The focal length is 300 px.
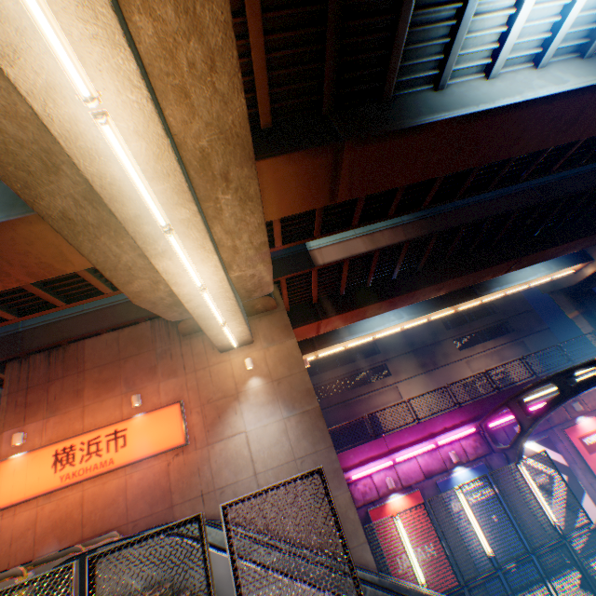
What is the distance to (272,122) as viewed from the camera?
320 inches

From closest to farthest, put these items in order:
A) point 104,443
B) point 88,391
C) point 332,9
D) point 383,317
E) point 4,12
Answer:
1. point 4,12
2. point 332,9
3. point 104,443
4. point 88,391
5. point 383,317

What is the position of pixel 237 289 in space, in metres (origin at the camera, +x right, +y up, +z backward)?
(-2.23, 0.33, -11.05)

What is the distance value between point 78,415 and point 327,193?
502 inches

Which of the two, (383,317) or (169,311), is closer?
(169,311)

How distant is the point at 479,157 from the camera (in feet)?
32.4

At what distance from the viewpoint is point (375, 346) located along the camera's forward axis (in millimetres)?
39688

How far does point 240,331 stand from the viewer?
38.8 ft

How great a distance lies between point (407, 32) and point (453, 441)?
652 inches

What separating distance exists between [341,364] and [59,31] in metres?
38.4

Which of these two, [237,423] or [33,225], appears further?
[237,423]

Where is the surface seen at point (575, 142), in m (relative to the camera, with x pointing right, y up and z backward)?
(12.33, 6.88, -13.22)

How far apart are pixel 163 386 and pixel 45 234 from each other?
7378mm

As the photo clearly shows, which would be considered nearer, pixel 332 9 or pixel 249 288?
pixel 332 9

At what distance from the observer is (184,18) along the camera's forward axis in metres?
4.15

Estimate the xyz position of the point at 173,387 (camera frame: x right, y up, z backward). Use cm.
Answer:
(-514, -372, -1233)

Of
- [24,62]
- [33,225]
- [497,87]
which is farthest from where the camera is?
[497,87]

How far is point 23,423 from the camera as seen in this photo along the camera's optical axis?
38.6 ft

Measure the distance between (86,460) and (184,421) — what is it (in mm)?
3651

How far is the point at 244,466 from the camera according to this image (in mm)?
10938

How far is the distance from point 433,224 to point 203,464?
52.0 feet

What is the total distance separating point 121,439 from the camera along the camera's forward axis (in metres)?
11.3

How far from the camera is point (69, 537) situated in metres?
10.0
